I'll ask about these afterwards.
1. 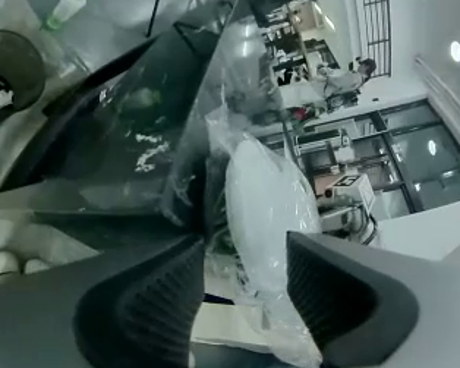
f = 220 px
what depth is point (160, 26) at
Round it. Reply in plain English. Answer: The depth is 100 cm.
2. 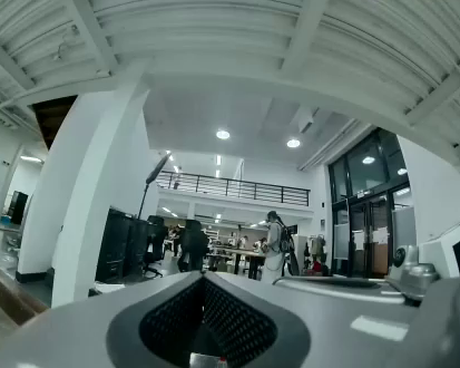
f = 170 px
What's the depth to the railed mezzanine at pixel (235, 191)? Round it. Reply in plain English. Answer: Maybe 716 cm.
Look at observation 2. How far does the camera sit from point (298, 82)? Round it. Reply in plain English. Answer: Estimated at 149 cm.
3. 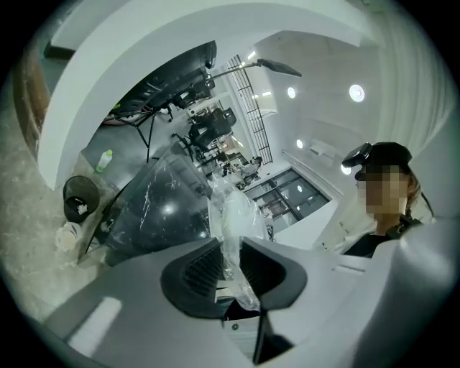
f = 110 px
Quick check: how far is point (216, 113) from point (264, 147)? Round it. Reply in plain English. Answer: My estimate is 574 cm.
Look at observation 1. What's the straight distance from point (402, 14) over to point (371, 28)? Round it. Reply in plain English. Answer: About 101 cm apart.
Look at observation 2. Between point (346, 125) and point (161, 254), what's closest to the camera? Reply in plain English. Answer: That's point (161, 254).
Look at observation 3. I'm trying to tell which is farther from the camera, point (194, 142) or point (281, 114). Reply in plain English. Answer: Looks like point (281, 114).
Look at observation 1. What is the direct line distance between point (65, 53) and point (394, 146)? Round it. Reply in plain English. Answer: 653 cm or so.
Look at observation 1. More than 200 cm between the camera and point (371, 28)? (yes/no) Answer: Yes.
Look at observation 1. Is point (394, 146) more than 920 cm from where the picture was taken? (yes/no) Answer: No.
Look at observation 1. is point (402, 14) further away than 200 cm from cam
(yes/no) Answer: Yes.
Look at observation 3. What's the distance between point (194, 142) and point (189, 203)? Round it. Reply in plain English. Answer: I'd say 167 cm.
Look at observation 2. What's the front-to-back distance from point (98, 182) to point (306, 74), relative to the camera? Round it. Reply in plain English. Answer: My estimate is 59 cm.
